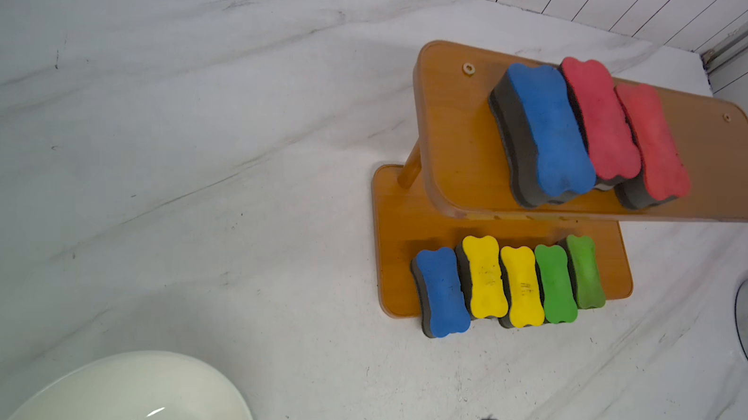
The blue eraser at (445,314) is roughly 3.6 centimeters across.
